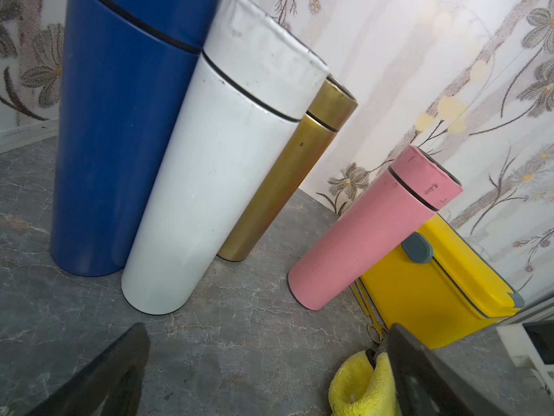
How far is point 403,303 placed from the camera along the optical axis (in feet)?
1.202

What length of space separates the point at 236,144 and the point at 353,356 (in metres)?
0.271

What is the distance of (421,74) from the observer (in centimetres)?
46.1

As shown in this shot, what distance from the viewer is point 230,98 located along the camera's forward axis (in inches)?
4.23

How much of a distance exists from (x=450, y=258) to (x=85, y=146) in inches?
16.35

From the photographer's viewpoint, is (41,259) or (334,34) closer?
(41,259)

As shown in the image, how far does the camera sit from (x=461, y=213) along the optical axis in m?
0.589

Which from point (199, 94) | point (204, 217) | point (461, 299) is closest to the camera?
point (199, 94)

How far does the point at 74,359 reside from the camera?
151 mm

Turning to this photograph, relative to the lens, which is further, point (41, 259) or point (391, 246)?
point (391, 246)

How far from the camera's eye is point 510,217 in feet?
1.905

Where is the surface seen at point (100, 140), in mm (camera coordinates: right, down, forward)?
(-98, -35, 125)

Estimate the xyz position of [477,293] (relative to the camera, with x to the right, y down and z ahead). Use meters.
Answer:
(0.251, 0.100, 0.300)

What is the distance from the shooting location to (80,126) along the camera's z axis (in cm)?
12.2

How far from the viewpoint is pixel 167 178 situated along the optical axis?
0.139 m

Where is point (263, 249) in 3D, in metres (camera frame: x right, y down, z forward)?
(-0.019, 0.055, 0.330)

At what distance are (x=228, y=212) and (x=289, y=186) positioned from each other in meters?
0.100

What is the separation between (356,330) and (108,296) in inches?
11.74

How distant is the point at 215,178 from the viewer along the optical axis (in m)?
0.129

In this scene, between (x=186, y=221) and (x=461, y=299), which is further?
(x=461, y=299)

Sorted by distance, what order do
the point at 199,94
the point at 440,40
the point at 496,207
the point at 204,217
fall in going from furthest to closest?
the point at 496,207 > the point at 440,40 > the point at 204,217 > the point at 199,94

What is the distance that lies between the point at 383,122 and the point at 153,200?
19.78 inches

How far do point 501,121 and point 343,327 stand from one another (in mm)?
518
